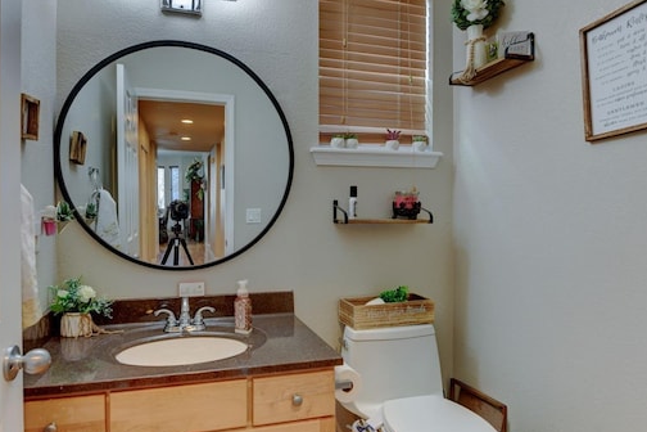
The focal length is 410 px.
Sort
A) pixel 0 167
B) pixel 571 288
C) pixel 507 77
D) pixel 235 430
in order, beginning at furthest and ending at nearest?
pixel 507 77 → pixel 571 288 → pixel 235 430 → pixel 0 167

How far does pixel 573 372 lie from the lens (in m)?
1.48

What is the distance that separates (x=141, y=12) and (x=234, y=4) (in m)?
0.38

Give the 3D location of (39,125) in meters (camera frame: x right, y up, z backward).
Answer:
(-0.93, 0.29, -1.30)

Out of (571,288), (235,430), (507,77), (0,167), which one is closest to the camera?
(0,167)

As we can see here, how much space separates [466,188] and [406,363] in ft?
2.81

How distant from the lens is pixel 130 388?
105 centimetres

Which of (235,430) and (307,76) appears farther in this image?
(307,76)

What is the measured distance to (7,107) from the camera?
0.75 m

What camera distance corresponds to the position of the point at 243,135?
176cm

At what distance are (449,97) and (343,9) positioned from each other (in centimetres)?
66

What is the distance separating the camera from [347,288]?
191 centimetres

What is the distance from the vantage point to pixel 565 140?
153 cm

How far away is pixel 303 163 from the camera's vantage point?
1.85 metres

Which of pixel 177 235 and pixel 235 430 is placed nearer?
pixel 235 430

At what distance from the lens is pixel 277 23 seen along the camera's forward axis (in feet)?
5.98

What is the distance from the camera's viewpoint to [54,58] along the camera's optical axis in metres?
1.50

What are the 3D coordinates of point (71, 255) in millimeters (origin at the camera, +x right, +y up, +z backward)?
(-980, -152, -1537)

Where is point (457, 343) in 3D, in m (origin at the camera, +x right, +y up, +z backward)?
(0.65, -0.63, -2.06)

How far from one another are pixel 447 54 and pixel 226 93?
1109 millimetres

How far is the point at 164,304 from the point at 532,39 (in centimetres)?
175

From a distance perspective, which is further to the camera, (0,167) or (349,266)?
(349,266)

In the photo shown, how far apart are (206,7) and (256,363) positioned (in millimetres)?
1431
